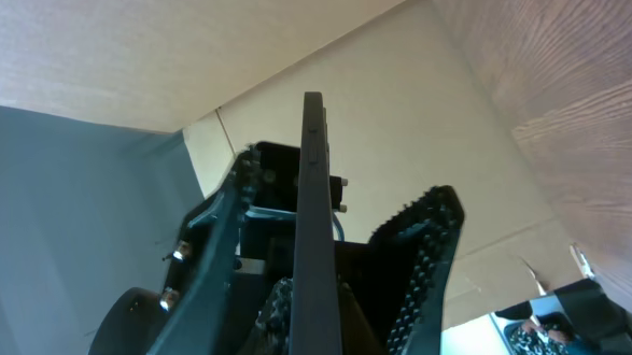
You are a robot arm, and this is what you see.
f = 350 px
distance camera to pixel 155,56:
56.8 centimetres
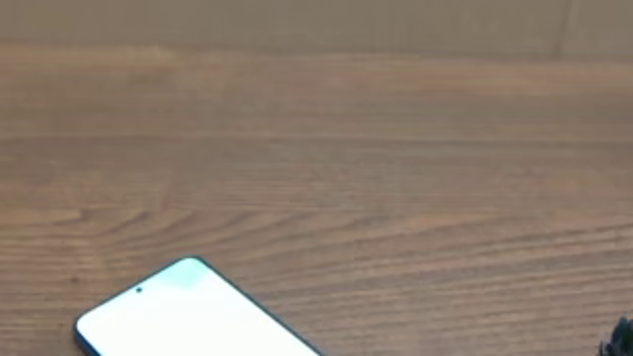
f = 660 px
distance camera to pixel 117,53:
58.4 centimetres
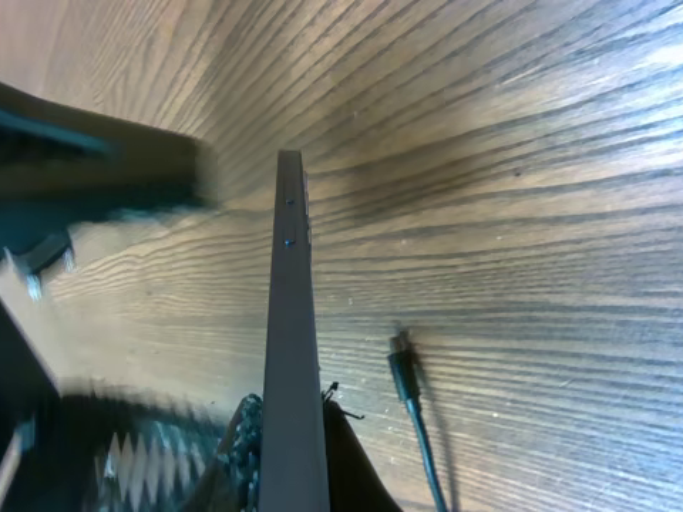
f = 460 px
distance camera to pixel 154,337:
43.9 centimetres
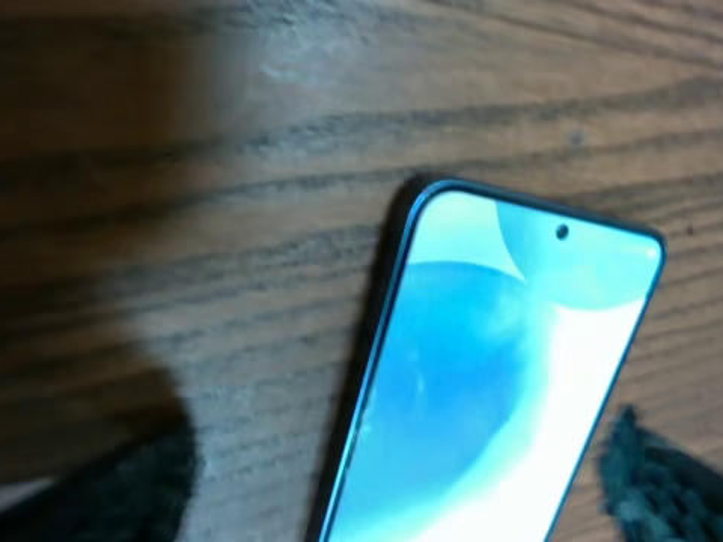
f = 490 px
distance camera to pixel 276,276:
9.5 centimetres
